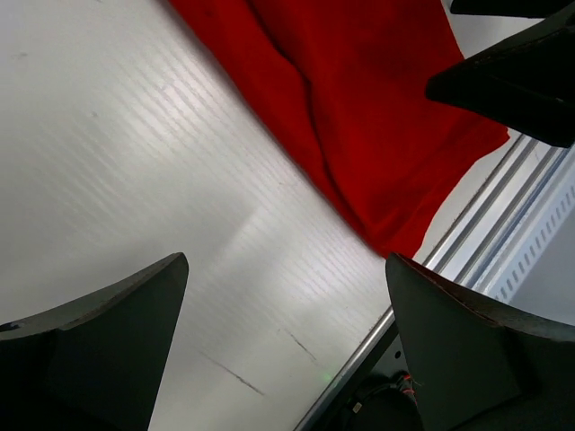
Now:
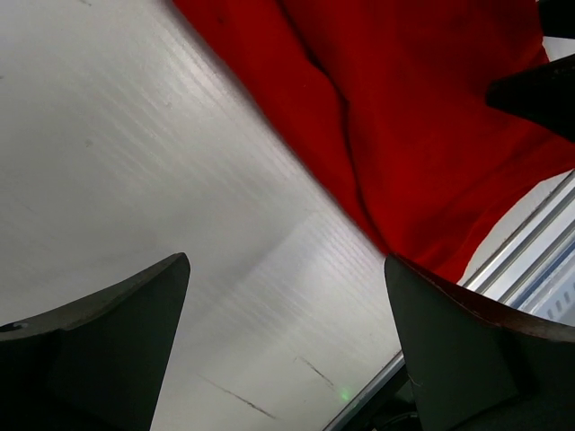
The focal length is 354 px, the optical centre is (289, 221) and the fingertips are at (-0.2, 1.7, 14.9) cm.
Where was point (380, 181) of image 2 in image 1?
[342, 155]
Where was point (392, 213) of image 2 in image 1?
[354, 184]
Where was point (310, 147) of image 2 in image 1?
[283, 125]
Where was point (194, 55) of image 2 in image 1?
[185, 47]
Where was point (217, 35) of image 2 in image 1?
[206, 29]
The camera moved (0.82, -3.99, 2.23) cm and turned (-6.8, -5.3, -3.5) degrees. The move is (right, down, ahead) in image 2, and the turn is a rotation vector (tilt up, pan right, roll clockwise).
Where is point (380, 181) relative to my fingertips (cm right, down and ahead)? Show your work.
Same point in image 1: (342, 155)
Lens distortion: small
Without the rotation = (342, 155) rotated by (6.8, 5.3, 3.5) degrees = (384, 113)
Parallax in y = 113 - 181 = -68 px
Pixels from centre = 113 - 221 = -108 px
Depth = (focal length * move down - pixels from centre * move ahead) / parallax = (354 * (-3.99) - (-108) * 2.23) / (-68) = (-1412.46 - (-240.84)) / (-68) = -1171.62 / (-68) = 17.2 cm
Right of the camera = (x - centre x) * depth / focal length = (380 - 289) * 17.2 / 354 = 4.4 cm
Down from the camera = (y - centre y) * depth / focal length = (181 - 221) * 17.2 / 354 = -1.9 cm
From the fingertips = (right, down, depth) - fingertips = (4.4, -1.9, 17.2) - (-0.2, 1.7, 14.9) = (4.6, -3.6, 2.3) cm
Would closing now pinch that exact spot? no
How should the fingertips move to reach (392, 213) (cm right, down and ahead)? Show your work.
Same point in image 1: (354, 184)
Lens distortion: small
Without the rotation = (354, 184) rotated by (6.8, 5.3, 3.5) degrees = (394, 145)
Parallax in y = 145 - 213 = -68 px
Pixels from centre = 145 - 221 = -76 px
Depth = (focal length * move down - pixels from centre * move ahead) / parallax = (354 * (-3.99) - (-76) * 2.23) / (-68) = (-1412.46 - (-169.48)) / (-68) = -1242.98 / (-68) = 18.3 cm
Right of the camera = (x - centre x) * depth / focal length = (392 - 289) * 18.3 / 354 = 5.3 cm
Down from the camera = (y - centre y) * depth / focal length = (213 - 221) * 18.3 / 354 = -0.4 cm
From the fingertips = (right, down, depth) - fingertips = (5.3, -0.4, 18.3) - (-0.2, 1.7, 14.9) = (5.5, -2.1, 3.4) cm
Would closing now pinch that exact spot? no
